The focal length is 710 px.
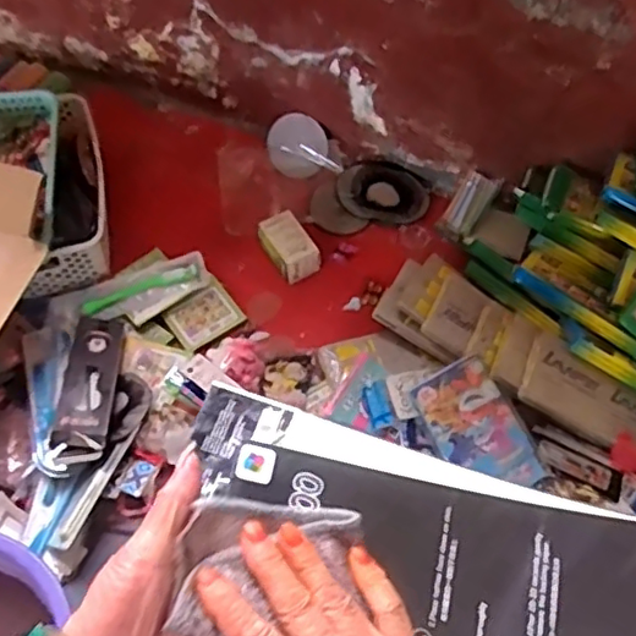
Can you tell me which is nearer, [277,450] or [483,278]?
[277,450]

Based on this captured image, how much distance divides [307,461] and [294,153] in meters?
0.765

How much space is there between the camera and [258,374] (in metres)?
0.910

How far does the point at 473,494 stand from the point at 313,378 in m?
0.524

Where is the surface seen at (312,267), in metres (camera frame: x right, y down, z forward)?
(-0.007, -0.069, 0.992)

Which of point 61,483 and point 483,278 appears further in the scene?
point 483,278

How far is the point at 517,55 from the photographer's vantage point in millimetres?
856

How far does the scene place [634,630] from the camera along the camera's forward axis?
0.361 metres

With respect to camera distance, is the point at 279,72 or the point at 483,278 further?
the point at 279,72

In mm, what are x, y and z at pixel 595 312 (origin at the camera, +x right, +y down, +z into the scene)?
(340, -7, 855)

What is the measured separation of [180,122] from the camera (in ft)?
3.826

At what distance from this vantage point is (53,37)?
46.08 inches

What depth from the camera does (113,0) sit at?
3.440ft

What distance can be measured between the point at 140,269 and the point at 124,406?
20.6 centimetres

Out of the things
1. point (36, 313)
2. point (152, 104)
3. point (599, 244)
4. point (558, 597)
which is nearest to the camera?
point (558, 597)

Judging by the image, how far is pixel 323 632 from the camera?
33.0cm

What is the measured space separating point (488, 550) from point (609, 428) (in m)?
0.513

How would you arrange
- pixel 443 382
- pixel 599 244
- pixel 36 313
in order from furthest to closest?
pixel 36 313 → pixel 599 244 → pixel 443 382

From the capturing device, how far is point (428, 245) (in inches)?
39.94

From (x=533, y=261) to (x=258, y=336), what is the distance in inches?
14.67

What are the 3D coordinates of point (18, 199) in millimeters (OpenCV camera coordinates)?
(-400, -157, 996)

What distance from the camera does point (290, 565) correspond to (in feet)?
1.168

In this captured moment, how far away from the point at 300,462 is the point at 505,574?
12.9 centimetres
